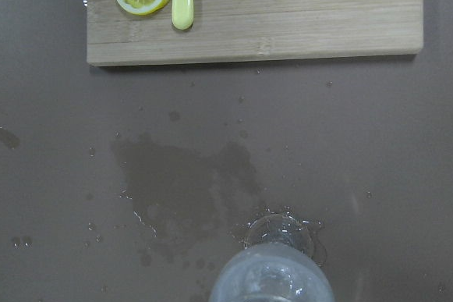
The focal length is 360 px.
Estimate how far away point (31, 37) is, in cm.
40.6
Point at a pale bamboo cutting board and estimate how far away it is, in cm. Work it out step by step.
Position in the image: (260, 10)
Opposite edges: (87, 13), (422, 13)
Apparent size = 422 - 87 = 335 px
Real size ~ 32.8 cm
Depth = focal length * real size / apparent size = 360 * 32.8 / 335 = 35.2 cm
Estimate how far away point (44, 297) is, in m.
0.404
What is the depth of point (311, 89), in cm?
35.7
